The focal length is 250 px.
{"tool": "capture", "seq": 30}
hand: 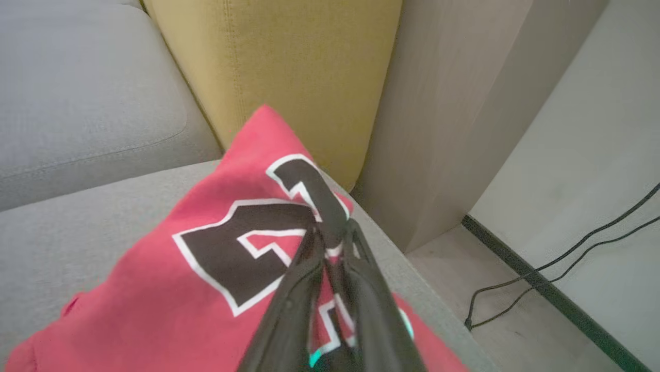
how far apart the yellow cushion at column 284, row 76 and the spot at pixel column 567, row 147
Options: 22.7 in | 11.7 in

22.7 in

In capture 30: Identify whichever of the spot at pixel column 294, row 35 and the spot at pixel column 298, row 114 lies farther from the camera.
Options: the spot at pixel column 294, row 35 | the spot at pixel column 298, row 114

the spot at pixel column 298, row 114

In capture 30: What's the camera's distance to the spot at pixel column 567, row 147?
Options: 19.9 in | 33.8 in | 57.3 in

19.9 in

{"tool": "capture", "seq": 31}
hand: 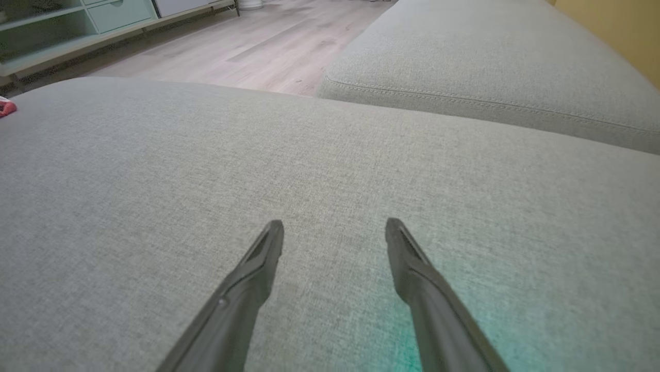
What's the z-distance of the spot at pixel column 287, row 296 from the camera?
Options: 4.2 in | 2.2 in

4.2 in

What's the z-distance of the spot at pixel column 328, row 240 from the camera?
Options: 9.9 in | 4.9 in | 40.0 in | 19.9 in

4.9 in

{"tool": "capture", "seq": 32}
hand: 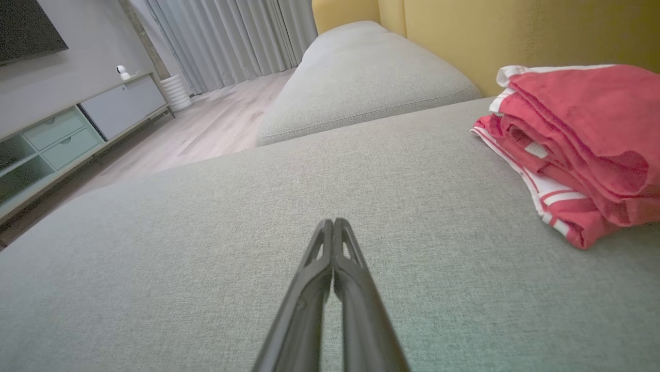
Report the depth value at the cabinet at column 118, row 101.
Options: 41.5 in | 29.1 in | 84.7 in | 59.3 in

84.7 in

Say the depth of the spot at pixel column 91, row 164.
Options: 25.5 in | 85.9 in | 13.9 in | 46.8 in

85.9 in

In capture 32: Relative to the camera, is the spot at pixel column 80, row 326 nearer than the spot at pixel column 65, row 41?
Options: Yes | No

Yes

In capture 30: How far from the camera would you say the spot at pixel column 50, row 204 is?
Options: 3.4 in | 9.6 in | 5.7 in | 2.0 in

9.6 in

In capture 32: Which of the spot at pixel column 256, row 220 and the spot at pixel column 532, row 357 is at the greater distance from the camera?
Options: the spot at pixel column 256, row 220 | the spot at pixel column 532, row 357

the spot at pixel column 256, row 220

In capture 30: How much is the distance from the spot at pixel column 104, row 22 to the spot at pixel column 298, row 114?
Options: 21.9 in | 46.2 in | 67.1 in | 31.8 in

31.8 in

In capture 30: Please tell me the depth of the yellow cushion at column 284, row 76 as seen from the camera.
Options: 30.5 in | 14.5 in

14.5 in

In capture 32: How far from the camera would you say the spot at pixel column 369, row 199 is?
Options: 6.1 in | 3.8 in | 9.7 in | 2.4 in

9.7 in

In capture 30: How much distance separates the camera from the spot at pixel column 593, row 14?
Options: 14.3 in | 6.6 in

14.3 in

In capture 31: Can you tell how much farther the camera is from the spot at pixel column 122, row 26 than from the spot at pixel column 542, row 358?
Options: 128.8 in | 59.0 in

59.0 in

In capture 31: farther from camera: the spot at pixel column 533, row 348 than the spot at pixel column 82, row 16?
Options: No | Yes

No

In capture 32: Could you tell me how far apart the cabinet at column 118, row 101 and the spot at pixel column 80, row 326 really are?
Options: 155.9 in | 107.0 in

107.0 in

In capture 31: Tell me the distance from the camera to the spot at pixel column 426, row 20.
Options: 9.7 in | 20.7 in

20.7 in

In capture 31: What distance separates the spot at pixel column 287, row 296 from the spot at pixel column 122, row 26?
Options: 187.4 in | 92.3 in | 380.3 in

92.3 in

